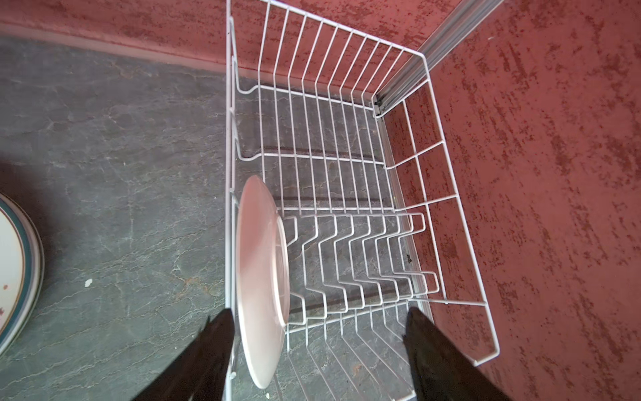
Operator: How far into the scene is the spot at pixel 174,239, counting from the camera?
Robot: Approximately 280 mm.
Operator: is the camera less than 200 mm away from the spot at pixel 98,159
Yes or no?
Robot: No.
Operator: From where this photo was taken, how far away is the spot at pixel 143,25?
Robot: Approximately 311 mm.
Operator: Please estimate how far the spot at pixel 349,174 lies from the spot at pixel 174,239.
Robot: Approximately 278 mm.
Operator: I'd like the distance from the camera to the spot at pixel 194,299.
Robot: Approximately 272 mm.
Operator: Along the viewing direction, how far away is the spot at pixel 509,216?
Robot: Approximately 337 mm.
